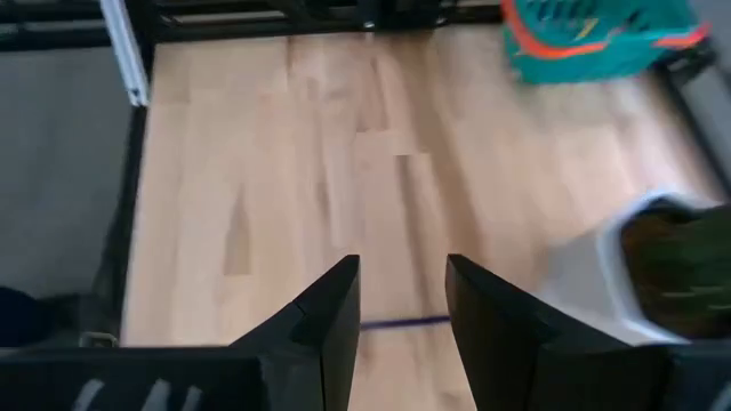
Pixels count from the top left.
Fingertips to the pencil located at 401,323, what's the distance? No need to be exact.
about 0.31 m

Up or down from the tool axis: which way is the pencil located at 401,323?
down

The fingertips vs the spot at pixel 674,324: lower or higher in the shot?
higher

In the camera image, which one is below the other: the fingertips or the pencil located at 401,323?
the pencil located at 401,323

